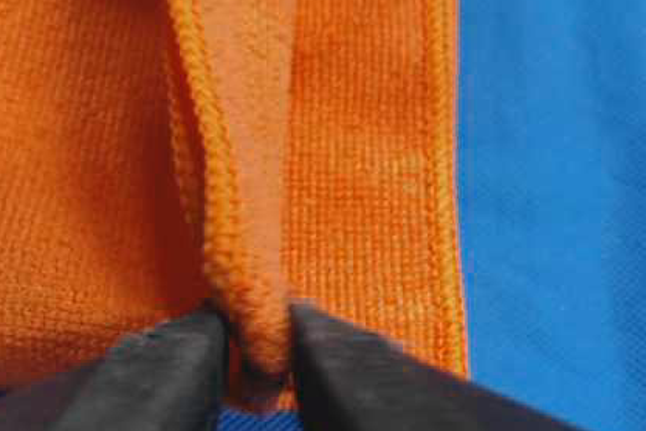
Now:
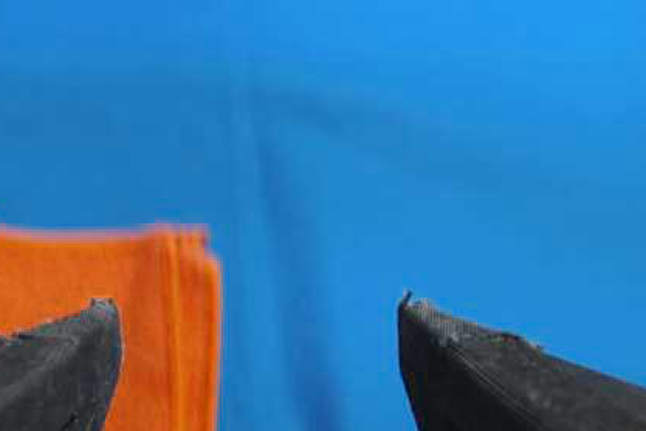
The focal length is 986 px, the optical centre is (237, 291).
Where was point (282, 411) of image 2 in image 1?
[578, 189]
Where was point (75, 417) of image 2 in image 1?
on the gripper
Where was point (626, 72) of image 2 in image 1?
out of view
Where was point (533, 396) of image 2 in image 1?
on the gripper
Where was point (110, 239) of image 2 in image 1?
out of view
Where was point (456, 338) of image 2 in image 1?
on the gripper
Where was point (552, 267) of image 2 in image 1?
out of view
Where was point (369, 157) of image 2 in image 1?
out of view
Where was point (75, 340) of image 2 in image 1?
on the gripper
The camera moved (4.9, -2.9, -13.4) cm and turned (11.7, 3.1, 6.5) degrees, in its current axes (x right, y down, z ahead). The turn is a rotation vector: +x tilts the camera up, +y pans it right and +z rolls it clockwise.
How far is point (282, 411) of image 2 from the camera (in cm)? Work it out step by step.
Match in image 1: (578, 189)
Lens distortion: small
With the camera's turn undone = (578, 189) rotated by (-11.7, -3.1, -6.5) degrees = (516, 356)
Parallax in x = 516 - 282 = 234 px
Pixels from centre = 516 - 237 = 279 px
Depth = (focal length · move right - pixels from centre · move ahead) / parallax = (986 · 4.9 - 279 · (-13.4)) / 234 = (4831.4 - (-3738.6)) / 234 = 8570 / 234 = 36.6 cm
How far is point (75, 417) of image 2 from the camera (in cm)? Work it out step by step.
Match in image 1: it moves with the camera, so can't triangulate
Depth by eye ≈ 13.9 cm
